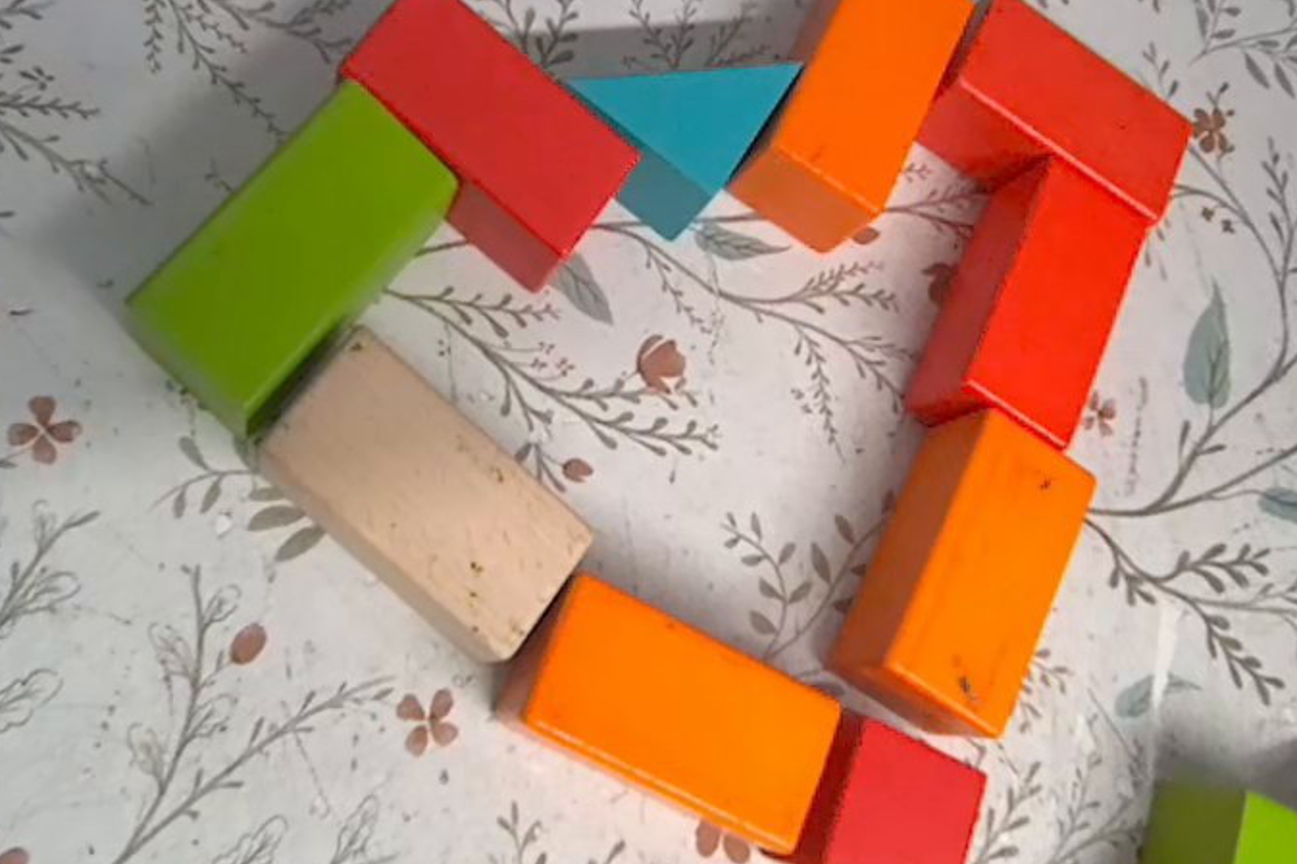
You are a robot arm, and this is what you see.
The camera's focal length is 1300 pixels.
physical length of the orange brick at pixel (986, 518) (inches): 2.5
grip width for the orange brick at pixel (986, 518) (inches): 1.5
the orange brick at pixel (986, 518) observed depth (inches): 10.8
